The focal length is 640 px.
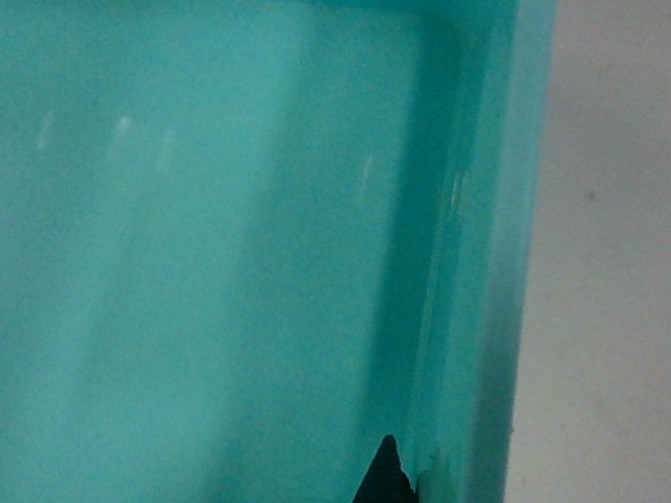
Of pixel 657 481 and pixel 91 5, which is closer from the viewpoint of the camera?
pixel 657 481

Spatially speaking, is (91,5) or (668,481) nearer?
(668,481)

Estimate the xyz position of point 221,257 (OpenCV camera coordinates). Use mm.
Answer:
(-31, 2, 181)

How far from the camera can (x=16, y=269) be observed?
0.615 feet

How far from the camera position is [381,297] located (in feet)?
0.55

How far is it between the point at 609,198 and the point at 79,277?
150 millimetres

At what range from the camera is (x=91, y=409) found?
171 millimetres

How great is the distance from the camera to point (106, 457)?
166 mm

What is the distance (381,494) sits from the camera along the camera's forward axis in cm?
7.7

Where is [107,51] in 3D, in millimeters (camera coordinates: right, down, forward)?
(-69, -60, 204)

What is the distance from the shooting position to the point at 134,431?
0.17 meters

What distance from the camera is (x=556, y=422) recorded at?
15.8 cm

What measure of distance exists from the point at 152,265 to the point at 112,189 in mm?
27

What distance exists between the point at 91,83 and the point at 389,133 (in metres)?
0.09

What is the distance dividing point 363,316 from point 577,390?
0.06m

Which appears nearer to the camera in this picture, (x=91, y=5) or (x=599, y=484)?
(x=599, y=484)

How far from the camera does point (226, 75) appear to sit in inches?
7.79

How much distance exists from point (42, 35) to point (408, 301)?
0.464ft

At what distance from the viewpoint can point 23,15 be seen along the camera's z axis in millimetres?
211

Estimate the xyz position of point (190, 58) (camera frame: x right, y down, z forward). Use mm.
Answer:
(-43, -57, 201)
